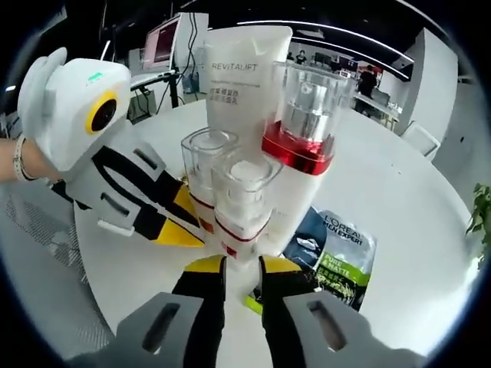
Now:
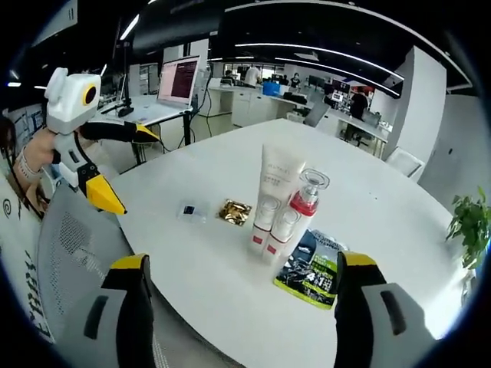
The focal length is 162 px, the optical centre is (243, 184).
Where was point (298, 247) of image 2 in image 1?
[296, 238]
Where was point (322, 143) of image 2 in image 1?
hidden
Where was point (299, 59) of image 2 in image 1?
[304, 37]
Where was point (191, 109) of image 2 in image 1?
[172, 71]
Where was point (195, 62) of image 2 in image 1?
[176, 23]
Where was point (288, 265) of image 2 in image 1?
hidden
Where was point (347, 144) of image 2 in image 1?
[356, 112]
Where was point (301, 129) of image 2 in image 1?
hidden
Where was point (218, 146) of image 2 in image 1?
[202, 107]
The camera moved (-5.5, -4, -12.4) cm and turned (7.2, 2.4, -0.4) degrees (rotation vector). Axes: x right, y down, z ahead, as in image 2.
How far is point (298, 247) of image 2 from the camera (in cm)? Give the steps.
Same point in image 1: (296, 238)
Lens distortion: too large to triangulate
Depth ≈ 28.9 cm
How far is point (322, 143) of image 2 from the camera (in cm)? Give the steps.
Same point in image 1: hidden, so can't triangulate
Depth ≈ 80.1 cm
